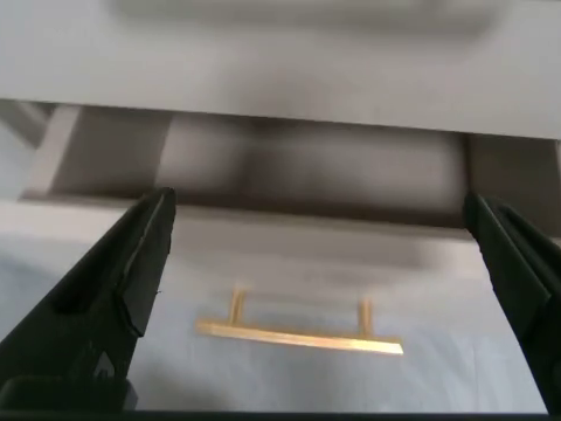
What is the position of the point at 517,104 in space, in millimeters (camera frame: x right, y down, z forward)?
(129, -58, 202)

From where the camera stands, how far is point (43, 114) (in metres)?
0.265

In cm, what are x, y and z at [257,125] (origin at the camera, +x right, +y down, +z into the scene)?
(-2.4, -8.7, 39.0)

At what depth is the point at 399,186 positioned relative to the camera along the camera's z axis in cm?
35.8

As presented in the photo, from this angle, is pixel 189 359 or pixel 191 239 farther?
pixel 189 359

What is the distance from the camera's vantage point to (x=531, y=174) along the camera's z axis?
10.80 inches

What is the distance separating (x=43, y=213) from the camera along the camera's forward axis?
0.218m

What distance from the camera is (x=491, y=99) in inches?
7.94

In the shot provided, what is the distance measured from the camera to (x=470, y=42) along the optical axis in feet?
0.551

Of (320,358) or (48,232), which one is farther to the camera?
(320,358)

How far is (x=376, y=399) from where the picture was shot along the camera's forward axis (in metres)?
0.626

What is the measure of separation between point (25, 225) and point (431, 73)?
233mm

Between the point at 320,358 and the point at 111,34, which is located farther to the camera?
the point at 320,358

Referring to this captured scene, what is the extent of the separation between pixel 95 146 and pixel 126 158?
1.66 inches

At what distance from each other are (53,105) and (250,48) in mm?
155

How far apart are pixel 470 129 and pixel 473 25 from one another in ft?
0.266

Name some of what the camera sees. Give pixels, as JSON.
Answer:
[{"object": "gold handle", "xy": [298, 337]}]

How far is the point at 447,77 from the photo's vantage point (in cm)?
19.0
